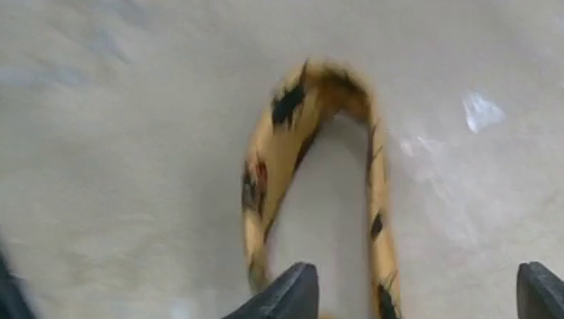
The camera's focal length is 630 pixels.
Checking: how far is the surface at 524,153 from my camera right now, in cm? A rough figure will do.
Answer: Approx. 24 centimetres.
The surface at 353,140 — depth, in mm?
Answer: Approx. 249 millimetres.
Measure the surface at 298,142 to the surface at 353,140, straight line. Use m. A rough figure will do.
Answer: Approx. 0.02 metres.
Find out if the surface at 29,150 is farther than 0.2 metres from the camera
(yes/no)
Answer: Yes.
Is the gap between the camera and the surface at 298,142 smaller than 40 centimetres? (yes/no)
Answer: Yes.
